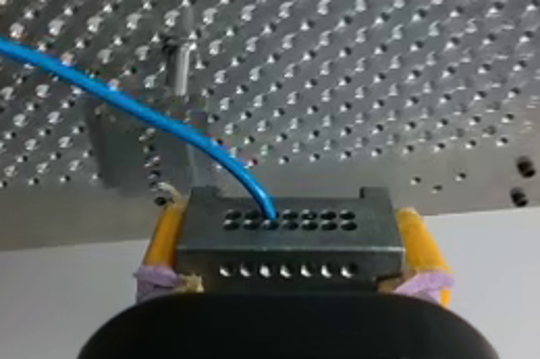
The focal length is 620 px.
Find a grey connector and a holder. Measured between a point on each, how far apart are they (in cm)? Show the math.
Grey connector: pixel (291, 254), depth ≈ 11.4 cm
Holder: pixel (121, 148), depth ≈ 37.7 cm
Difference in the image plane ≈ 10.0 cm
Depth difference = 37.7 - 11.4 = 26.3 cm
Distance = sqrt(difference in the image plane^2 + depth difference^2) = sqrt(10.0^2 + 26.3^2) = 28.1 cm
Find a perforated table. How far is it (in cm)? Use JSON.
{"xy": [422, 23], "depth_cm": 32.8}
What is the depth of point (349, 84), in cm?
35.2
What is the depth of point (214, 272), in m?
0.117
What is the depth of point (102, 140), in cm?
37.2
